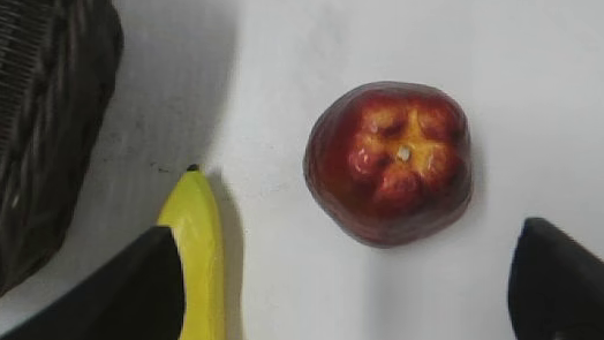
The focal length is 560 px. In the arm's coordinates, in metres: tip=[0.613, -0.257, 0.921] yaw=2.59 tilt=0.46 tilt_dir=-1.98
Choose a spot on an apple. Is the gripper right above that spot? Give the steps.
Apple: at (389, 163)
Spot straight below the gripper: (362, 228)
Error right in the picture ≈ 0.010 m
Error up in the picture ≈ 0.024 m
Picture right, in the arm's axes = (cos(yaw), sin(yaw)) = (cos(2.59), sin(2.59)) = (-0.852, 0.524)
Picture up, in the arm's axes = (-sin(yaw), cos(yaw)) = (-0.524, -0.852)
Move = error right × picture right + error up × picture up = 0.010 × (-0.852, 0.524) + 0.024 × (-0.524, -0.852) = (-0.021, -0.015) m
Goal = tip + move = (0.613, -0.257) + (-0.021, -0.015) = (0.592, -0.272) m
Distance to move = √((-0.021)² + (-0.015)²) = 0.026 m
Lined up (within 0.02 m)? 0.026 ≥ 0.02, so no
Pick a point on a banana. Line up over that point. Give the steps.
Banana: at (202, 324)
Spot straight below the gripper: (362, 228)
Error right in the picture ≈ -0.066 m
Error up in the picture ≈ -0.042 m
Picture right, in the arm's axes = (cos(yaw), sin(yaw)) = (cos(2.59), sin(2.59)) = (-0.852, 0.524)
Picture up, in the arm's axes = (-sin(yaw), cos(yaw)) = (-0.524, -0.852)
Move = error right × picture right + error up × picture up = -0.066 × (-0.852, 0.524) + (-0.042) × (-0.524, -0.852) = (0.078, 0.001) m
Goal = tip + move = (0.613, -0.257) + (0.078, 0.001) = (0.691, -0.256) m
Distance to move = √(0.078² + 0.001²) = 0.078 m
Lined up already (within 0.02 m)? 0.078 ≥ 0.02, so no
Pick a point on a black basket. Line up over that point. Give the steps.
Black basket: at (36, 80)
Spot straight below the gripper: (362, 228)
Error right in the picture ≈ -0.094 m
Error up in the picture ≈ 0.048 m
Picture right, in the arm's axes = (cos(yaw), sin(yaw)) = (cos(2.59), sin(2.59)) = (-0.852, 0.524)
Picture up, in the arm's axes = (-sin(yaw), cos(yaw)) = (-0.524, -0.852)
Move = error right × picture right + error up × picture up = -0.094 × (-0.852, 0.524) + 0.048 × (-0.524, -0.852) = (0.055, -0.090) m
Goal = tip + move = (0.613, -0.257) + (0.055, -0.090) = (0.668, -0.347) m
Distance to move = √(0.055² + (-0.090)²) = 0.105 m
Lined up already (within 0.02 m)? 0.105 ≥ 0.02, so no
